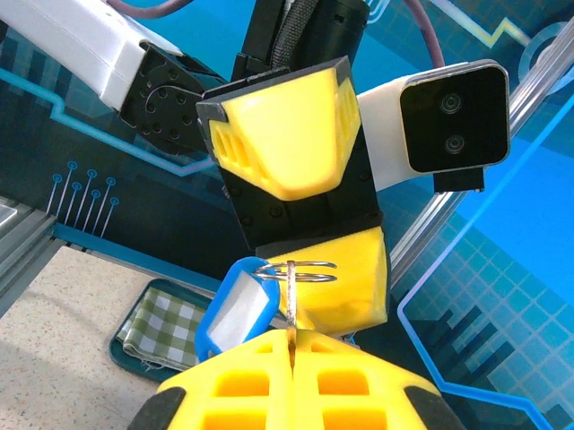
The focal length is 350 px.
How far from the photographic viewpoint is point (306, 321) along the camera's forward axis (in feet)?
0.37

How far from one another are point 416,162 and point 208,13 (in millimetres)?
551

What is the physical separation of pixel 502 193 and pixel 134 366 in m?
0.73

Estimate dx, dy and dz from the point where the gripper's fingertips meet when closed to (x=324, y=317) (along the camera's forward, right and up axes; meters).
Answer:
(0.019, 0.010, 0.003)

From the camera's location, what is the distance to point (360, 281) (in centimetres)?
12.1

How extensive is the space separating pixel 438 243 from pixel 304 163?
78.3 cm

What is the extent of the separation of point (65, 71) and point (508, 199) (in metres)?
0.84

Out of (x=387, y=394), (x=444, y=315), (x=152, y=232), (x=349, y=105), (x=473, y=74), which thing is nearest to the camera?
(x=387, y=394)

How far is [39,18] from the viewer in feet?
0.79

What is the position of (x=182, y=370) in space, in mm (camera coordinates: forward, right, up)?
(553, -167, -241)

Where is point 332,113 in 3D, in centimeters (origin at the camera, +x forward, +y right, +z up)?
(9.4, 1.2, 2.8)

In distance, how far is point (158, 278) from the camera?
73.4 centimetres

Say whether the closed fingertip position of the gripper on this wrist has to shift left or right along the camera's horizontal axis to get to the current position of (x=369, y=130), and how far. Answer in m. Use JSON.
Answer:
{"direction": "right", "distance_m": 0.038}

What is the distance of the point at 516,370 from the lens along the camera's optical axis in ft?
1.78

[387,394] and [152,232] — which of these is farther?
[152,232]

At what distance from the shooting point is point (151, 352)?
553 millimetres

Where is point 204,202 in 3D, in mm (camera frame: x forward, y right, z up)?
(739, -177, 33)

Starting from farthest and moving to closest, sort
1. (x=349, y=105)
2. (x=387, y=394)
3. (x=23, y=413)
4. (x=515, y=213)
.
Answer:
(x=515, y=213) > (x=23, y=413) > (x=349, y=105) > (x=387, y=394)

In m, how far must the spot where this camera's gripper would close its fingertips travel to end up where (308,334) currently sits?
0.01

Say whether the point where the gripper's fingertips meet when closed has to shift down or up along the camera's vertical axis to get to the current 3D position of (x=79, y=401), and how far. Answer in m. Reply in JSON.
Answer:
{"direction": "down", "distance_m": 0.202}

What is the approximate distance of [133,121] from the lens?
23.8cm

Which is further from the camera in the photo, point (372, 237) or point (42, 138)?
point (42, 138)

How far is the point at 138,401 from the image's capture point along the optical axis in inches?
19.16

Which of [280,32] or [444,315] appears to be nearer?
[280,32]

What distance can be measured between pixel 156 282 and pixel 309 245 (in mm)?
600

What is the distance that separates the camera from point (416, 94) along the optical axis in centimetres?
15.9

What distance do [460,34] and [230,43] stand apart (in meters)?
0.43
